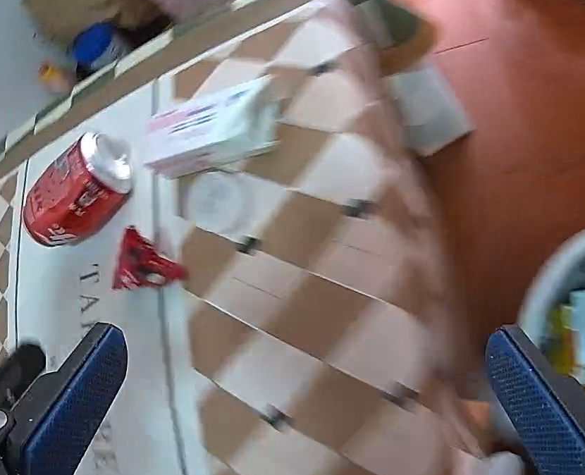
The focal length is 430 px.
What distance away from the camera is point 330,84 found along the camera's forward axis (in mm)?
311

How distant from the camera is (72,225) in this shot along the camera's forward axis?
0.344 m

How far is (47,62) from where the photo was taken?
1.028m

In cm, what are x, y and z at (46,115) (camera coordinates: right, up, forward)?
(-32.3, 15.2, 48.6)

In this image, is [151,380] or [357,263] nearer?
[357,263]

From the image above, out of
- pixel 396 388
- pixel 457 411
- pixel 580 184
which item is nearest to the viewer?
pixel 396 388

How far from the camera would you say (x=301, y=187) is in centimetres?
29.9

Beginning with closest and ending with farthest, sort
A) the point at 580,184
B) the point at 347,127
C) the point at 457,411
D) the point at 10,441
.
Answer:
1. the point at 10,441
2. the point at 347,127
3. the point at 457,411
4. the point at 580,184

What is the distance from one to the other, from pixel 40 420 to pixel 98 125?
0.415m

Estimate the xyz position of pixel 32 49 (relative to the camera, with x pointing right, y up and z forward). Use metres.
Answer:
(-0.734, 0.507, 0.974)

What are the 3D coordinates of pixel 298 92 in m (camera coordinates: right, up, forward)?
(0.004, 0.111, 0.321)

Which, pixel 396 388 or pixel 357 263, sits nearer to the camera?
pixel 396 388

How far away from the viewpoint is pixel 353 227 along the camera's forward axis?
0.905 ft

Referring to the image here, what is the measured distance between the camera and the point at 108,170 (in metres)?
0.331

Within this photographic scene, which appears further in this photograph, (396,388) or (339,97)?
(339,97)

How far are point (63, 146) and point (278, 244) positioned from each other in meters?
0.314

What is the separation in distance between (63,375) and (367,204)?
0.220 m

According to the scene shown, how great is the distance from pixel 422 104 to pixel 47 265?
0.541 metres

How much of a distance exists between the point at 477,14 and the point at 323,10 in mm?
595

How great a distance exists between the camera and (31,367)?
16.2 cm

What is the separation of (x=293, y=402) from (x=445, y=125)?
553mm

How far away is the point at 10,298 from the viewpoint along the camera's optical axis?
0.421 metres

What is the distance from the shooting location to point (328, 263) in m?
0.277
